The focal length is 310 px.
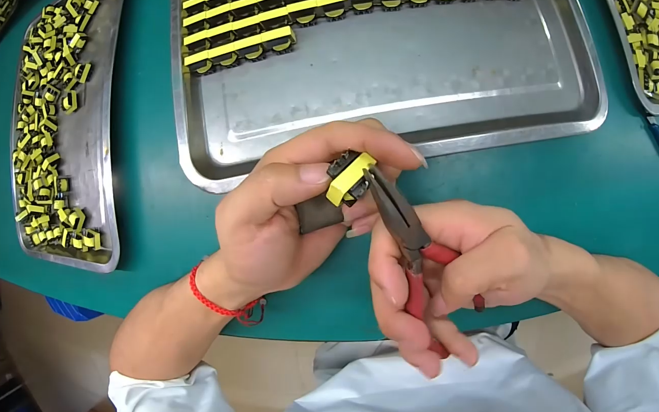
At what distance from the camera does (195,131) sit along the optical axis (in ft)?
0.849

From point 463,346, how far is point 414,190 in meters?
0.127

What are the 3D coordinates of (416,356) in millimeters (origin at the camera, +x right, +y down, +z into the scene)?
(47, 82, 151)

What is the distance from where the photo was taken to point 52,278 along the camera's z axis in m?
0.739

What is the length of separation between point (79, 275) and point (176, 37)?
924mm

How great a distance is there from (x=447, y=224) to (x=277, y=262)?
0.309 feet

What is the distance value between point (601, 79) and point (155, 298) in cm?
44.0

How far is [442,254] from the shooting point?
0.159 metres

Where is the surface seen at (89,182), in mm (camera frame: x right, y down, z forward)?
(-284, -23, 290)

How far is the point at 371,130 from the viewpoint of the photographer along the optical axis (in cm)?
13.9

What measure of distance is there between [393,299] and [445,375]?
22.6cm

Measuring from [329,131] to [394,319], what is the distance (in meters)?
0.101

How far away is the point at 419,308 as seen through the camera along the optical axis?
0.508 feet

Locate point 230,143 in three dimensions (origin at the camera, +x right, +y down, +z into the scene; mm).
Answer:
(-86, -54, 258)

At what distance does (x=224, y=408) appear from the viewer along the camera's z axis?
24.5 cm

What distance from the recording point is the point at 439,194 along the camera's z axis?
0.787ft

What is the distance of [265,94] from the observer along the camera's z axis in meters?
0.248

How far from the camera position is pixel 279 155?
166 millimetres
